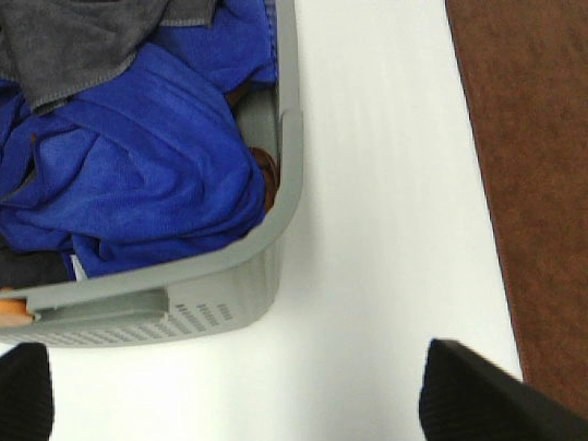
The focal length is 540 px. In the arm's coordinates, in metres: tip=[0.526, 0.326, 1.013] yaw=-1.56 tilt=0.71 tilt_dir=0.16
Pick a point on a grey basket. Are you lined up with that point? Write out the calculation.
Grey basket: at (218, 291)
Where the gripper would land if lowered straight down: (276, 412)
Gap right in the picture ≈ -0.023 m
Gap up in the picture ≈ 0.053 m
Picture right, in the arm's axes = (cos(yaw), sin(yaw)) = (cos(-1.56), sin(-1.56)) = (0.011, -1.000)
Picture up, in the arm's axes = (-sin(yaw), cos(yaw)) = (1.000, 0.011)
Move = gap right · picture right + gap up · picture up = -0.023 · (0.011, -1.000) + 0.053 · (1.000, 0.011) = (0.053, 0.024) m
New position = tip + move = (0.526, 0.326) + (0.053, 0.024) = (0.579, 0.350) m
Length of the move = √(0.053² + 0.024²) = 0.058 m
Lined up (within 0.02 m)? 0.058 ≥ 0.02, so no
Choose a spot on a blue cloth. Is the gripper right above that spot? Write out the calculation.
Blue cloth: at (147, 179)
Where the gripper would land if lowered straight down: (276, 412)
Gap right in the picture ≈ -0.083 m
Gap up in the picture ≈ 0.151 m
Picture right, in the arm's axes = (cos(yaw), sin(yaw)) = (cos(-1.56), sin(-1.56)) = (0.011, -1.000)
Picture up, in the arm's axes = (-sin(yaw), cos(yaw)) = (1.000, 0.011)
Move = gap right · picture right + gap up · picture up = -0.083 · (0.011, -1.000) + 0.151 · (1.000, 0.011) = (0.150, 0.085) m
New position = tip + move = (0.526, 0.326) + (0.150, 0.085) = (0.676, 0.411) m
Length of the move = √(0.150² + 0.085²) = 0.172 m
Lined up (within 0.02 m)? 0.172 ≥ 0.02, so no
